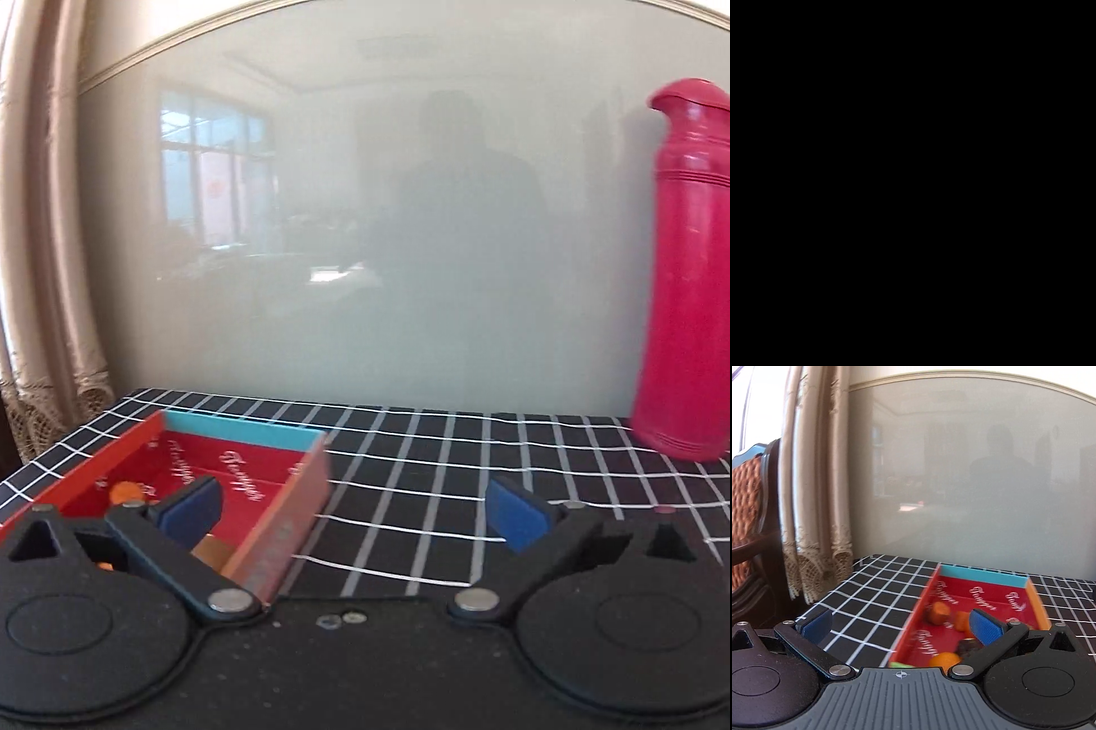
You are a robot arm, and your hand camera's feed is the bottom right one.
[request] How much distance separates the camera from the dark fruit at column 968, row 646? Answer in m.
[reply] about 0.195 meters
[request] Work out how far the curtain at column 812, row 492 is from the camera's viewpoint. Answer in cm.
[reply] about 49.5 centimeters
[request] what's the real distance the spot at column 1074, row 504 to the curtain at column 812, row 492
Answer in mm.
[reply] about 707 millimeters
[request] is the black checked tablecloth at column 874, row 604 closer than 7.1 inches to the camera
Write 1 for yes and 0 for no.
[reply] 0
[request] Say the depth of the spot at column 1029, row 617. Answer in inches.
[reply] about 10.9 inches
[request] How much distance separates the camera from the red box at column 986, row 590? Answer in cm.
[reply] about 35.6 centimeters
